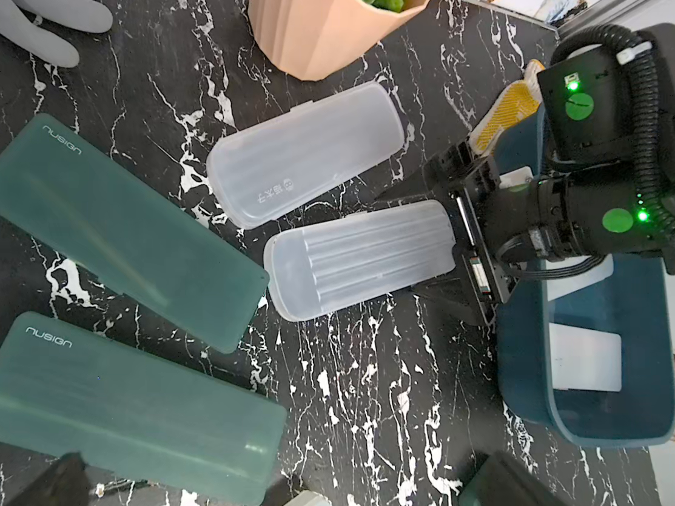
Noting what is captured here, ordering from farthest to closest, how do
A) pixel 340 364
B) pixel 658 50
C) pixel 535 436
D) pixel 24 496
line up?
pixel 535 436 > pixel 340 364 > pixel 658 50 > pixel 24 496

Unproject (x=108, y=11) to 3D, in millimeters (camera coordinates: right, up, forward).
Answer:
(-178, 175, 291)

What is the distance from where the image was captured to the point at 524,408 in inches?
17.25

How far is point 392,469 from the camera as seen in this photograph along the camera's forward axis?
387mm

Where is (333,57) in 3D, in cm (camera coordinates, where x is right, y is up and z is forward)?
(-0.6, 16.1, 35.5)

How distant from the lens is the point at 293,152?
353 mm

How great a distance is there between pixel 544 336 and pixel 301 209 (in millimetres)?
259

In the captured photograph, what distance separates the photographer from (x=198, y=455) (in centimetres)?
27.1

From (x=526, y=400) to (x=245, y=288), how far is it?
30.8 centimetres

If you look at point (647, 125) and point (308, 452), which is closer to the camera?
point (647, 125)

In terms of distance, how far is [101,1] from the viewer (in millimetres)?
303

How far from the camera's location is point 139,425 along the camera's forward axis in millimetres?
252

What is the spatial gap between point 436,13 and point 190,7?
326 mm

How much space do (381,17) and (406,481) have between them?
37.4 centimetres

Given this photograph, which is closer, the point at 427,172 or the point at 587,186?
the point at 587,186

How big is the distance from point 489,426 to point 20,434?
16.93 inches

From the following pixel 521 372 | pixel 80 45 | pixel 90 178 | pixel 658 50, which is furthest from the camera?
pixel 521 372

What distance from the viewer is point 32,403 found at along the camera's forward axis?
22.1 centimetres

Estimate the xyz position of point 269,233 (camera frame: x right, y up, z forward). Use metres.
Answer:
(-0.062, 0.017, 0.355)

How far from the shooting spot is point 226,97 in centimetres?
35.2

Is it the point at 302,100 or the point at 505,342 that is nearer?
the point at 302,100

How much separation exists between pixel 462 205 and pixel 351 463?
0.227 metres

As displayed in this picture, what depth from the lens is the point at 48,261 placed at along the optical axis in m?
0.257
